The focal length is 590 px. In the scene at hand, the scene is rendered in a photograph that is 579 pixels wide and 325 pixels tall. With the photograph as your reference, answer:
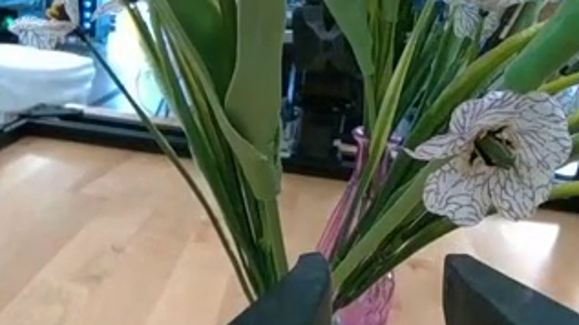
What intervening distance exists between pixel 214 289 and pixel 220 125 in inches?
13.50

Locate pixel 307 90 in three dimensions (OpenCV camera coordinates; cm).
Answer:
(2.4, -8.8, 73.6)

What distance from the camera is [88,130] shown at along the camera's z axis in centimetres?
80.4

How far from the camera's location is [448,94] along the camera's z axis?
16.7cm

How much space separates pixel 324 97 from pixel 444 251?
0.248 meters

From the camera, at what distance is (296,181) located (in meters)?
0.750

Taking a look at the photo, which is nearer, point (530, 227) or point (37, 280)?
point (37, 280)

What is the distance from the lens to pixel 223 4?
152mm

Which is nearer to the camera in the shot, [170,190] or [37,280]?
[37,280]

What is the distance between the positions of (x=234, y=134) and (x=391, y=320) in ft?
1.172

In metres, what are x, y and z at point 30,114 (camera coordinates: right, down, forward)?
(-0.347, -0.064, 0.824)

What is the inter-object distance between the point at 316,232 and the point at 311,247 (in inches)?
1.49

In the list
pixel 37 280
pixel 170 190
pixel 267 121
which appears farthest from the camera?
pixel 170 190

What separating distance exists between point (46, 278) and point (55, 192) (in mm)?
179

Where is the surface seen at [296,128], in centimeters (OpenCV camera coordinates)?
(1.1, -4.4, 77.9)

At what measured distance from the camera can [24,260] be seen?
1.602ft

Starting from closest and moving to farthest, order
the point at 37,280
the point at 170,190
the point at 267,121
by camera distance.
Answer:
the point at 267,121, the point at 37,280, the point at 170,190

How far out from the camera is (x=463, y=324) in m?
0.092

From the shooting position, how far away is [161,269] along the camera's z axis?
1.654 feet

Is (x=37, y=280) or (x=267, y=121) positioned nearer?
(x=267, y=121)

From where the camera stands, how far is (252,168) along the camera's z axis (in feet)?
0.531

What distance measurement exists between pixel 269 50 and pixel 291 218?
1.631 feet

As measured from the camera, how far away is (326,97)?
0.742 m
